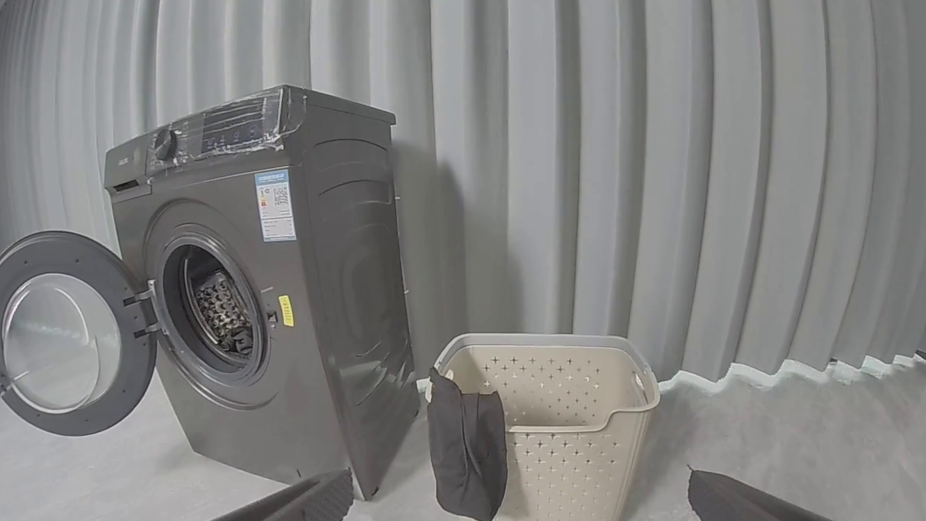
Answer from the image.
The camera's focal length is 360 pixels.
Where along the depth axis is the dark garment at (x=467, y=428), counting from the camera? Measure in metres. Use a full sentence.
The estimated depth of the dark garment at (x=467, y=428) from the camera is 0.50 metres.
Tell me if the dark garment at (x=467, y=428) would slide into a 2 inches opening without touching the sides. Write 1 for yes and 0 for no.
0
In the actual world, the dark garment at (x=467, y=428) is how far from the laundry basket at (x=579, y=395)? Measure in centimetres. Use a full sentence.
The direct distance between the dark garment at (x=467, y=428) and the laundry basket at (x=579, y=395) works out to 36 centimetres.
